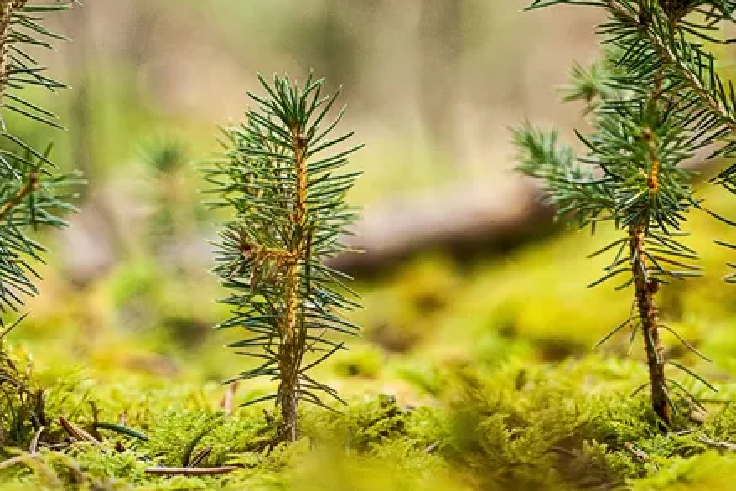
As far as I can tell, the small stick on ground @ (193, 470) is 17.3 inches from the camera.
In camera coordinates, point (673, 413) has a depth of 19.5 inches.
As far as I can tell, the thin brown stem @ (292, 297) is 18.4 inches from the camera.
In the real scene, the small stick on ground @ (193, 470) and point (658, 175) are separated by 7.9 inches, point to point.
The camera's distance to the bushy spruce sapling @ (287, 238) comes out to 18.2 inches.
The estimated depth of point (163, 444) from the camera is 18.8 inches.
A straight line from point (163, 444) to the bushy spruce sapling @ (287, 238) would be 3.8 inches long.
Measured point to point, point (673, 413) and the thin brown stem @ (292, 297) are 6.6 inches apart.
